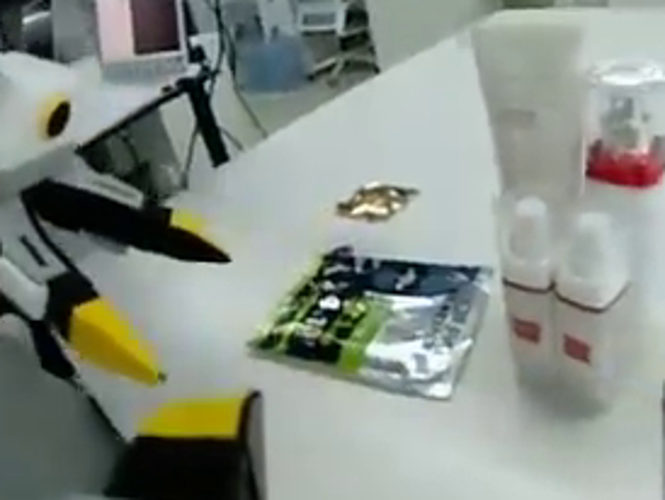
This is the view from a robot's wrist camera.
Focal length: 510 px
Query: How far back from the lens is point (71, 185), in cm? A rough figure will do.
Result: Roughly 29cm.
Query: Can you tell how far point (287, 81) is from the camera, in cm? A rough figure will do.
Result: 360cm.
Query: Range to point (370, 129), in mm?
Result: Maybe 661mm.
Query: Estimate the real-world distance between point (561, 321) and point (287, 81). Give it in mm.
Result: 3638mm
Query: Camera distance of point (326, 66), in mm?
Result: That's 3563mm.
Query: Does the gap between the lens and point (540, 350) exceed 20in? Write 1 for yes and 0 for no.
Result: 0
